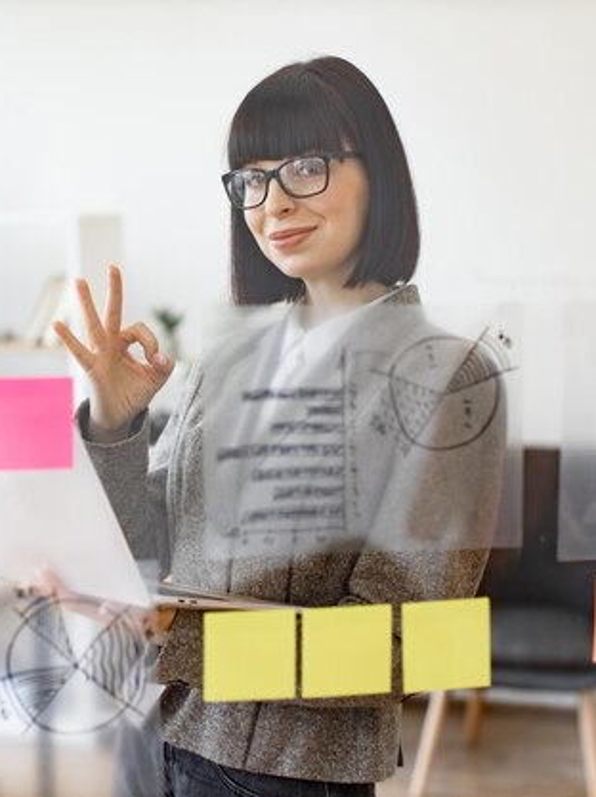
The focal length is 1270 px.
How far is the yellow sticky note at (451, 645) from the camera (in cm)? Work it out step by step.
Edge pixels: (444, 600), (444, 691)
Physical span ≈ 8.6 cm
Span in pixels = 691 - 600 = 91 px
Depth = focal length * physical span / span in pixels = 1270 * 8.6 / 91 = 120.0 cm
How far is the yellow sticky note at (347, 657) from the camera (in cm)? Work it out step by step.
Edge pixels: (346, 606), (346, 697)
Physical span ≈ 8.3 cm
Span in pixels = 697 - 606 = 91 px
Depth = focal length * physical span / span in pixels = 1270 * 8.3 / 91 = 115.8 cm
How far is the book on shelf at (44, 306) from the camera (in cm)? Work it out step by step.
Edge pixels: (65, 275), (33, 345)
Physical span ≈ 20.2 cm
Span in pixels = sqrt((65 - 33)^2 + (345 - 275)^2) = 77 px
Depth = focal length * physical span / span in pixels = 1270 * 20.2 / 77 = 333.2 cm
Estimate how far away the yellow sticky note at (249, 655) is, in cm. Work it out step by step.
Edge pixels: (203, 655), (296, 655)
Physical span ≈ 8.5 cm
Span in pixels = 296 - 203 = 93 px
Depth = focal length * physical span / span in pixels = 1270 * 8.5 / 93 = 116.1 cm
